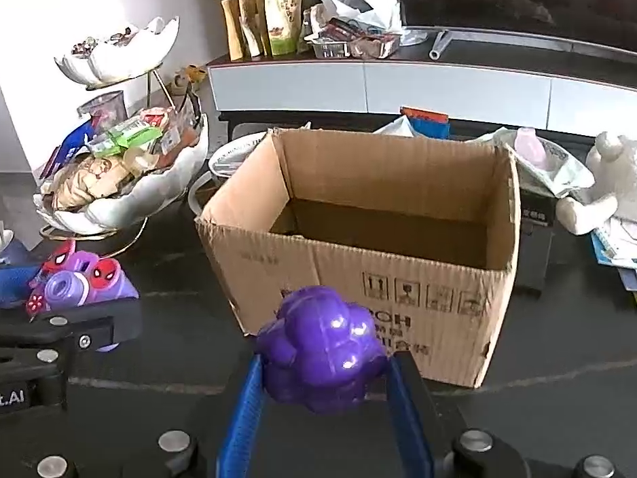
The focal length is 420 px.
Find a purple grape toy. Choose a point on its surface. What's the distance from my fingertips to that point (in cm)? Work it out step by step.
Where the fingertips would meet: pixel (328, 364), depth ≈ 12.9 cm
Purple grape toy: pixel (322, 354), depth ≈ 11.0 cm
Forward = object depth - fingertip depth = 11.0 - 12.9 = -1.9 cm
Right of the fingertips ≈ -0.2 cm
Down from the fingertips ≈ -0.8 cm
Straight-line distance = √(forward² + right² + down²) = √((-1.9)² + (-0.2)² + (-0.8)²) = 2.1 cm
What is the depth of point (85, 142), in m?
0.531
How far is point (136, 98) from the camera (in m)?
2.532
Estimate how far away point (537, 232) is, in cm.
42.0
